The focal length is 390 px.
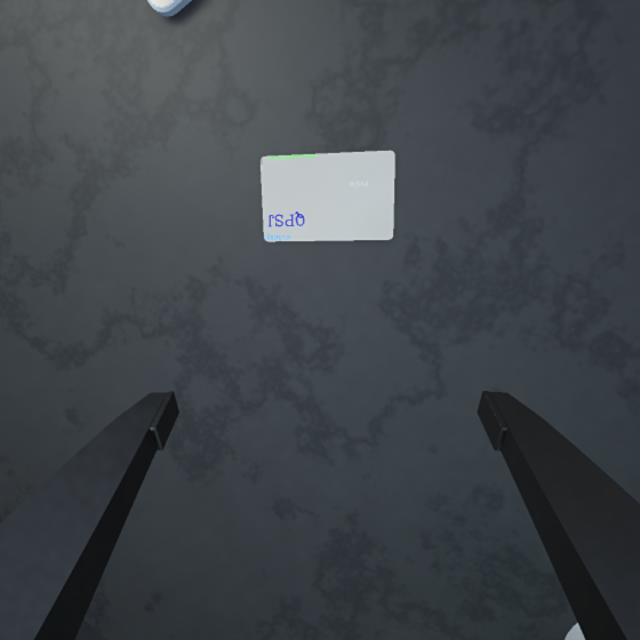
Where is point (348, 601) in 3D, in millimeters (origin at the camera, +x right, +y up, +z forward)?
(23, -231, 322)

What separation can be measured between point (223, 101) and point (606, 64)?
0.223 m

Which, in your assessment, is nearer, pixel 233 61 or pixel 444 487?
pixel 233 61

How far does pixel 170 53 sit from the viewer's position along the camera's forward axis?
249 mm

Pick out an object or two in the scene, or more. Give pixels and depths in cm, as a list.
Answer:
- card (328, 197): 25.4 cm

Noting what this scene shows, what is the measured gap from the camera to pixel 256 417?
29.7 centimetres

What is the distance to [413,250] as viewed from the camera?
0.254 metres

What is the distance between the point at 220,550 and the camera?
33.0 cm

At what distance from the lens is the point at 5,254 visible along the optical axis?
0.298 metres

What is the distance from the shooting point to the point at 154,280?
28.5cm

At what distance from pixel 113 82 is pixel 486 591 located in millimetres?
452

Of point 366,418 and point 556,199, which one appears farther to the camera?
point 366,418

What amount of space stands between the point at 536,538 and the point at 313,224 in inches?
10.88

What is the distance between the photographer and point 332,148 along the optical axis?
248 millimetres

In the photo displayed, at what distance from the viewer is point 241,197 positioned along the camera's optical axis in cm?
26.3

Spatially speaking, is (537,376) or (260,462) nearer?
(537,376)

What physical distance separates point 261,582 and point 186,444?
0.136 metres

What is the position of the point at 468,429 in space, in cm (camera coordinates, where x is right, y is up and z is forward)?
(10.4, -7.7, 27.5)
